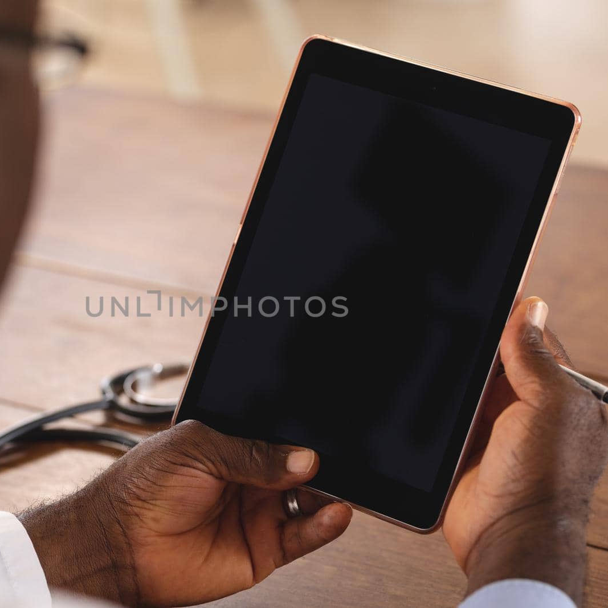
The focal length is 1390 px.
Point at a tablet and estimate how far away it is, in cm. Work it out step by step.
Pixel: (378, 273)
Edge pixels: (313, 489), (444, 69)
Span in pixels = √((444 − 313)² + (489 − 69)²) = 440 px
Real span ≈ 22.1 cm
Distance = focal length × real span ÷ span in pixels = 1390 × 22.1 ÷ 440 = 69.8 cm
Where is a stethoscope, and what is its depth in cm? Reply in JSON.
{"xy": [35, 425], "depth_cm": 77.4}
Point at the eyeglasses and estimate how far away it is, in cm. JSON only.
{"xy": [41, 50], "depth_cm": 54.5}
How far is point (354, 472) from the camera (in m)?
0.694
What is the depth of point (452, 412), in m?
0.683
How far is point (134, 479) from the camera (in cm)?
69.5
